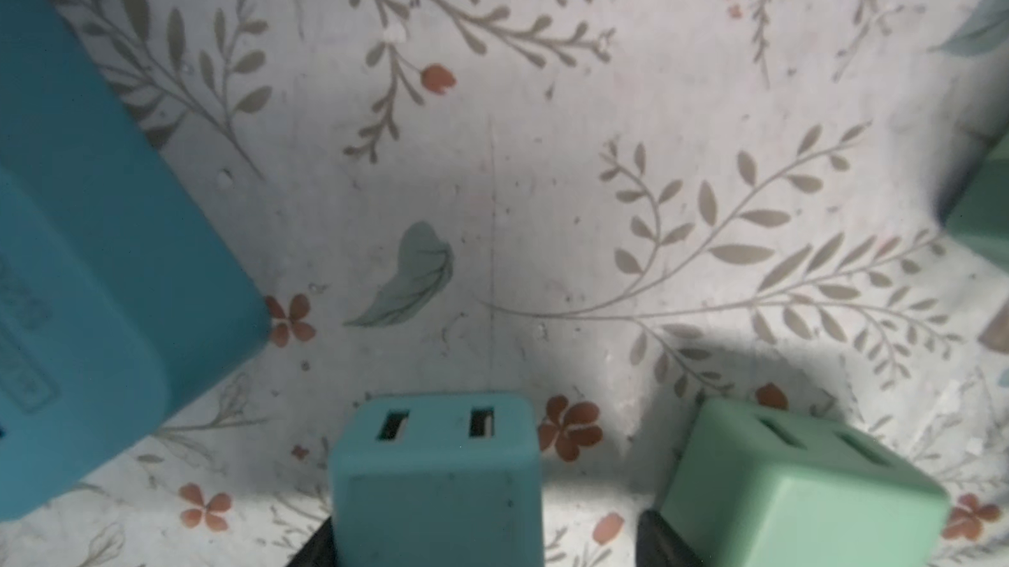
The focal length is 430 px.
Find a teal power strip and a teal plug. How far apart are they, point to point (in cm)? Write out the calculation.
Teal power strip: pixel (72, 306), depth ≈ 6.4 cm
Teal plug: pixel (433, 460), depth ≈ 7.5 cm
Difference across the image ≈ 5.8 cm
Depth difference = 7.5 − 6.4 = 1.1 cm
Total distance = √(difference across the image² + depth difference²) = √(5.8² + 1.1²) = 5.9 cm
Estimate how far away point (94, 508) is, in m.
0.11
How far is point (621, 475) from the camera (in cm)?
10.6
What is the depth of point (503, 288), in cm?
9.4
